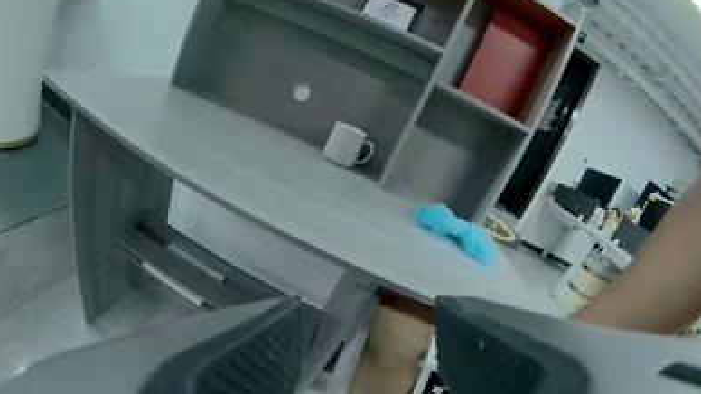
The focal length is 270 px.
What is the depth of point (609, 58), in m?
2.594
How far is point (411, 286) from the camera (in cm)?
32.1
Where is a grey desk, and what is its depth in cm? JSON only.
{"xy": [246, 165], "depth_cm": 43.1}
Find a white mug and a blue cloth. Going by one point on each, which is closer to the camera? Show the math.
White mug: at (347, 143), depth ~ 65.2 cm
Blue cloth: at (457, 230), depth ~ 51.2 cm
Comparison: 51.2 < 65.2
Closer to the camera: blue cloth
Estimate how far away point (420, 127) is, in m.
0.723
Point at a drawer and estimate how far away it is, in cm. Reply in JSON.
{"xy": [380, 356], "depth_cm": 36.9}
